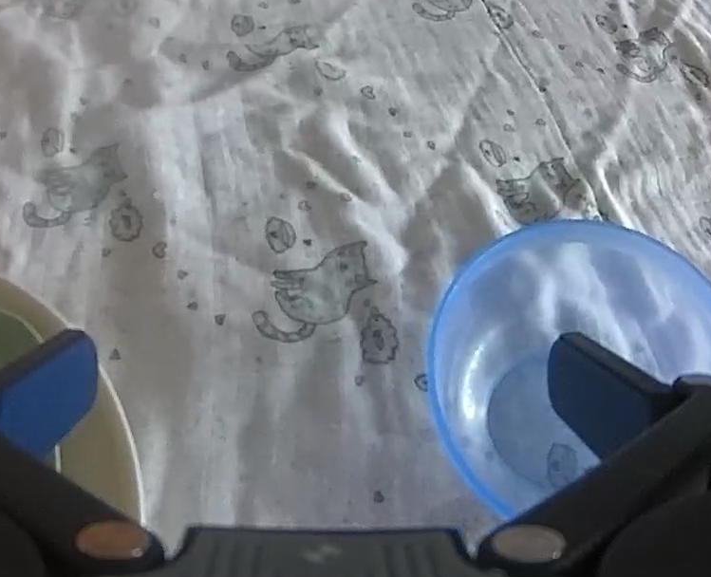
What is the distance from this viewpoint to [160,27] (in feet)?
1.00

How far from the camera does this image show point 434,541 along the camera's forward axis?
67 mm

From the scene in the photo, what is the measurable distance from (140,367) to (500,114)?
0.18 m

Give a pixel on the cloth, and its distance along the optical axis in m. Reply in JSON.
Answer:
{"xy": [313, 89], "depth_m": 0.293}

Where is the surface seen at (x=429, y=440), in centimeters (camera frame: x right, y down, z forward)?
(2.4, 4.9, 22.3)

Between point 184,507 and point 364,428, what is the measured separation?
6.1cm

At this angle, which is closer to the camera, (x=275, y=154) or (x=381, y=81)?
(x=275, y=154)

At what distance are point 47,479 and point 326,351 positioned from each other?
0.16m

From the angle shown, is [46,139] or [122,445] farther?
[46,139]

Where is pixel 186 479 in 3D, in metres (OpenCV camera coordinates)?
(-0.051, 0.061, 0.211)

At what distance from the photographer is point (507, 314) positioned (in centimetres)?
24.0

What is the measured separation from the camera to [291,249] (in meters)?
0.25

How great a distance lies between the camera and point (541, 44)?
32.3cm

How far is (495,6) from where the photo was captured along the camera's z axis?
335 millimetres

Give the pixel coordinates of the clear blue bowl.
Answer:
(521, 348)

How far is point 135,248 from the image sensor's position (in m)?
0.25

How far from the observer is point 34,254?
0.24m

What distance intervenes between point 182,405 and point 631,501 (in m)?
0.17

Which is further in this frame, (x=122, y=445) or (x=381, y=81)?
(x=381, y=81)
